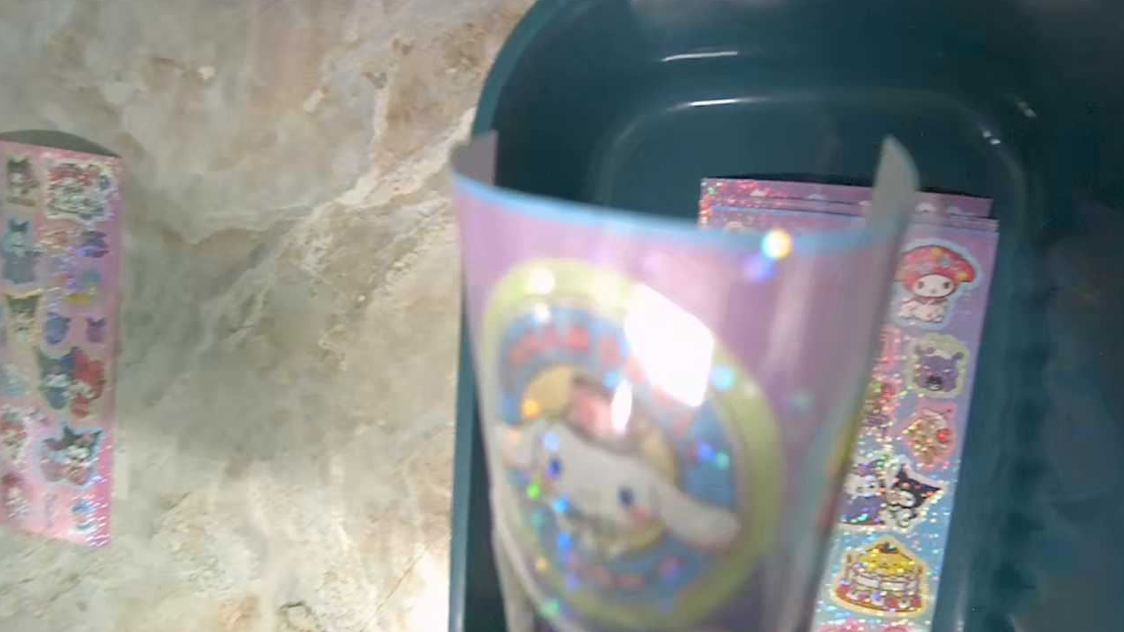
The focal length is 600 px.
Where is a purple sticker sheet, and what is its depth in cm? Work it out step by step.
Location: (50, 205)
Edge pixels: (37, 533), (51, 149)
Size in the image = sqrt((51 - 37)^2 + (533 - 149)^2) = 384 px
Real size ≈ 17.3 cm
Depth = focal length * real size / size in the image = 600 * 17.3 / 384 = 27.0 cm
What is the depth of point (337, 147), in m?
0.233
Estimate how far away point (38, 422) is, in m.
0.286
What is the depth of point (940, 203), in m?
0.180
